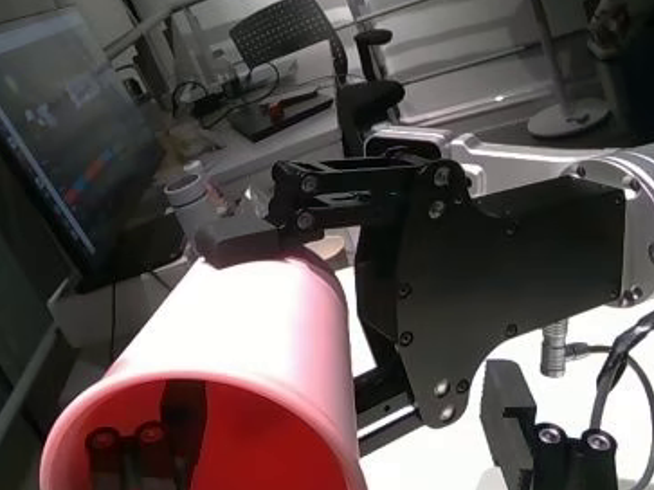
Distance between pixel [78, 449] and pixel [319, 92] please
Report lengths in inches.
roughly 70.2 inches
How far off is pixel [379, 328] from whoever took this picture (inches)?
roughly 8.9 inches
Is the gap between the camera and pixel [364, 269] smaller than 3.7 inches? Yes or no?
no
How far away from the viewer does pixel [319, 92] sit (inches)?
roughly 73.9 inches
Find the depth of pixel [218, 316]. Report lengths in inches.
roughly 6.1 inches
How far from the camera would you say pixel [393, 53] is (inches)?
roughly 128.5 inches
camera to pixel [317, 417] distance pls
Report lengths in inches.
roughly 5.3 inches
